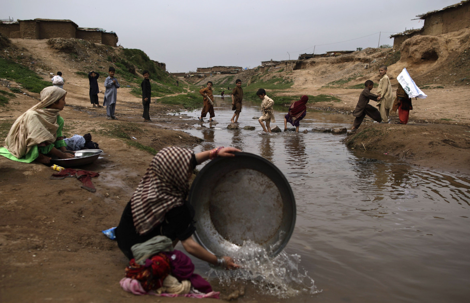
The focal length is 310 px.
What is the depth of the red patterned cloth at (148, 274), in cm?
218.2
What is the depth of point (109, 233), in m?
3.045
